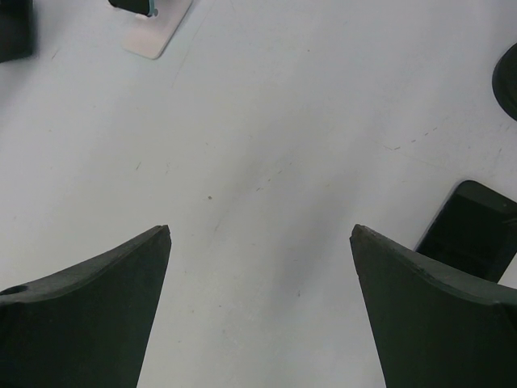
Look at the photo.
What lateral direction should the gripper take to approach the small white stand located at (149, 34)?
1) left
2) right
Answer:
1
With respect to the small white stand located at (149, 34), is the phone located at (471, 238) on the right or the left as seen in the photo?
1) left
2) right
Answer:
2
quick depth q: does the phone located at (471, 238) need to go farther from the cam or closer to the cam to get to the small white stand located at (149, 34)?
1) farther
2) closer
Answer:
1
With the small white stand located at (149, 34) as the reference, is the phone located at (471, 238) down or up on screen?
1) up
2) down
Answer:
2
